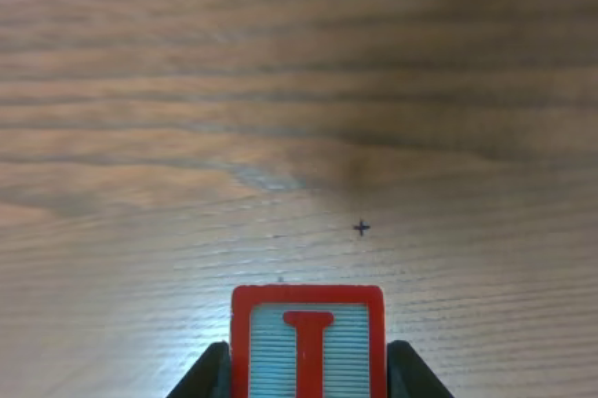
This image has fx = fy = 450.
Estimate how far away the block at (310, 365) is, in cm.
8.2
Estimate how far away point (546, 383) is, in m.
0.17
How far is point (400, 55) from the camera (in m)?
0.17
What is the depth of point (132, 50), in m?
0.18
